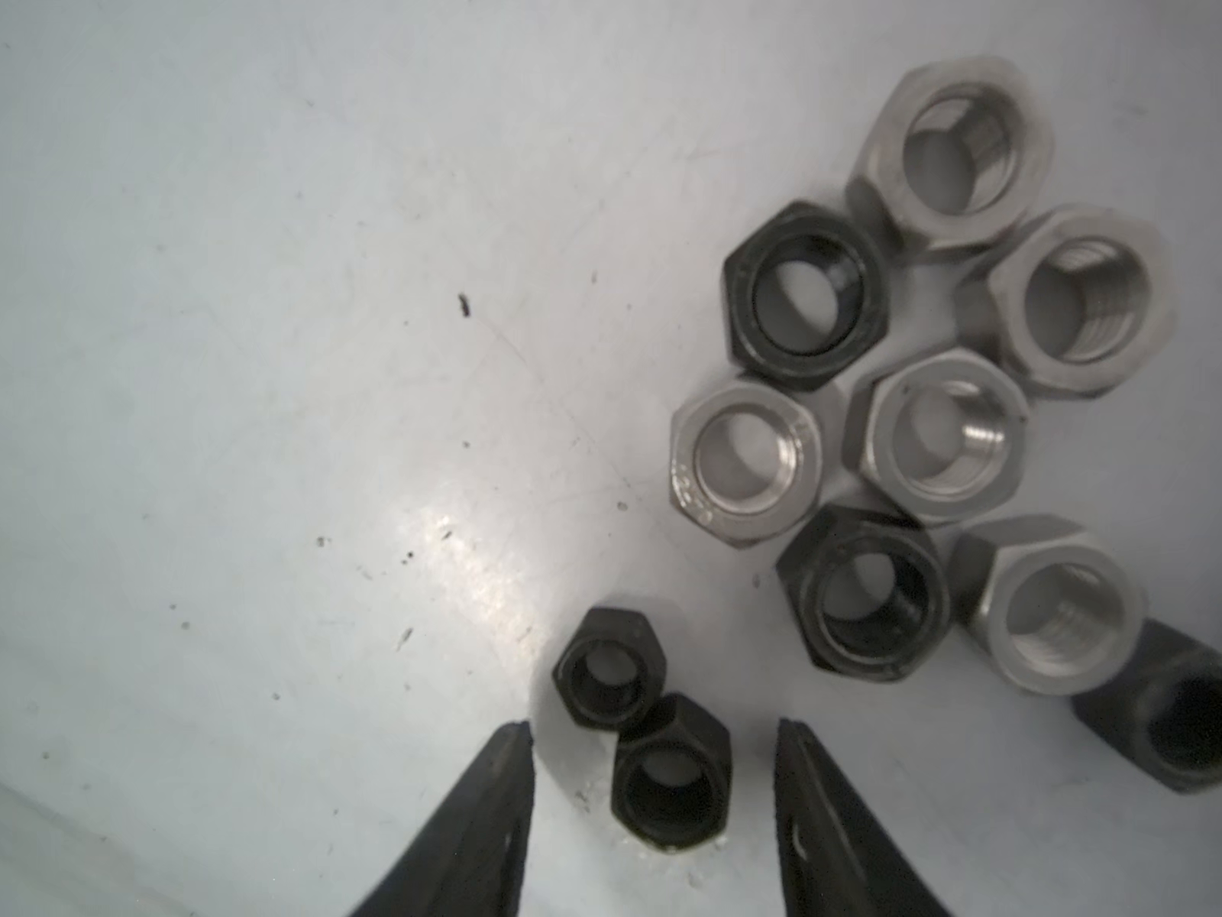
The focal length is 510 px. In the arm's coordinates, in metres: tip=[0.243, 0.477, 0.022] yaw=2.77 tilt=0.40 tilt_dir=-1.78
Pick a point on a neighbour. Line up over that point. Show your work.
Neighbour: pixel (609, 666)
Spot straight below the gripper: (663, 751)
Offset right in the image ≈ -0.010 m
Offset up in the image ≈ 0.015 m
Image right, in the arm's axes = (cos(yaw), sin(yaw)) = (cos(2.77), sin(2.77)) = (-0.932, 0.363)
Image up, in the arm's axes = (-sin(yaw), cos(yaw)) = (-0.363, -0.932)
Move = offset right · image right + offset up · image up = -0.010 · (-0.932, 0.363) + 0.015 · (-0.363, -0.932) = (0.004, -0.018) m
Target = tip + move = (0.243, 0.477) + (0.004, -0.018) = (0.247, 0.459) m
Distance to move = √(0.004² + (-0.018)²) = 0.018 m
Already lined up (within 0.02 m)? 0.018 < 0.02, so yes
